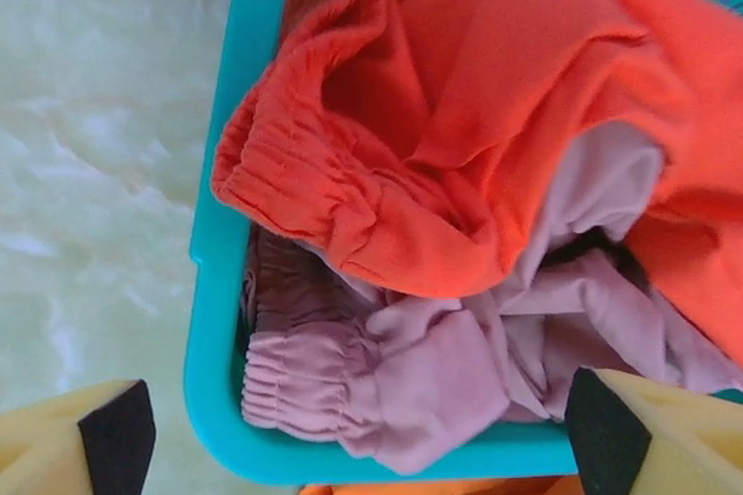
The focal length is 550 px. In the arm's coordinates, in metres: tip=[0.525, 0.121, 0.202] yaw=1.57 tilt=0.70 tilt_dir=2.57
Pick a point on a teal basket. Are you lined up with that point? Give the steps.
Teal basket: pixel (223, 269)
Going straight down, the gripper lands at: (261, 349)
Error right in the image ~ -0.009 m
Error up in the image ~ 0.022 m
Image right, in the arm's axes = (cos(yaw), sin(yaw)) = (cos(1.57), sin(1.57)) = (0.001, 1.000)
Image up, in the arm's axes = (-sin(yaw), cos(yaw)) = (-1.000, 0.001)
Move = error right * image right + error up * image up = -0.009 * (0.001, 1.000) + 0.022 * (-1.000, 0.001) = (-0.022, -0.009) m
Goal = tip + move = (0.525, 0.121) + (-0.022, -0.009) = (0.503, 0.112) m
Distance to move = sqrt((-0.022)**2 + (-0.009)**2) = 0.024 m
Lined up (within 0.02 m)? 0.024 >= 0.02, so no
